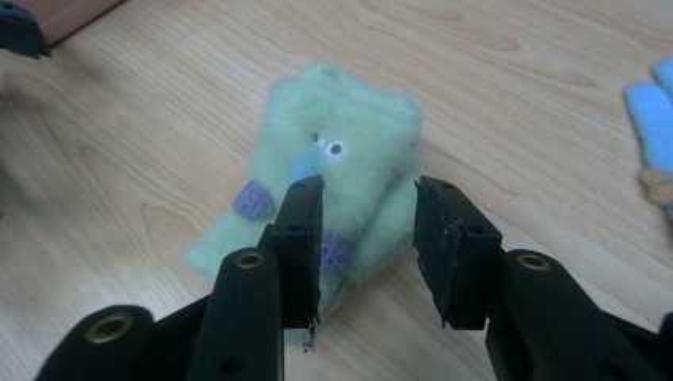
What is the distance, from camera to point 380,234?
139mm

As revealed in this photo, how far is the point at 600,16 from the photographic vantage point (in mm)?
229

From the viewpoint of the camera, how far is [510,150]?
189 millimetres

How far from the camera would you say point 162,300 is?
0.530 feet

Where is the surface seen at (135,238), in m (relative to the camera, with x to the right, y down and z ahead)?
(-0.102, 0.025, 0.175)

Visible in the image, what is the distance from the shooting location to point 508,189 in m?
0.179

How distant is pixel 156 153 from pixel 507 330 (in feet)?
0.636

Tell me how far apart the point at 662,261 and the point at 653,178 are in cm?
4.1

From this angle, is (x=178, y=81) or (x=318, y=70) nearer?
(x=318, y=70)

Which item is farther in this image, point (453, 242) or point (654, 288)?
point (654, 288)

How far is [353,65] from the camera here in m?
0.218

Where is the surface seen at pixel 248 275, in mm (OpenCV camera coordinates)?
(-17, 16, 67)

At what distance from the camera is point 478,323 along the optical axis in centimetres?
7.3

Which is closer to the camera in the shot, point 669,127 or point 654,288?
point 654,288

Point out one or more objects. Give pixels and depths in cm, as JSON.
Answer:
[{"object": "glove", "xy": [334, 183], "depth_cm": 13.8}]

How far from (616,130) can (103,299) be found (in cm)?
28.1

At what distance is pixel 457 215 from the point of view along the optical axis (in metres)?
0.073

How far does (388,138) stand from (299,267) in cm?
7.9
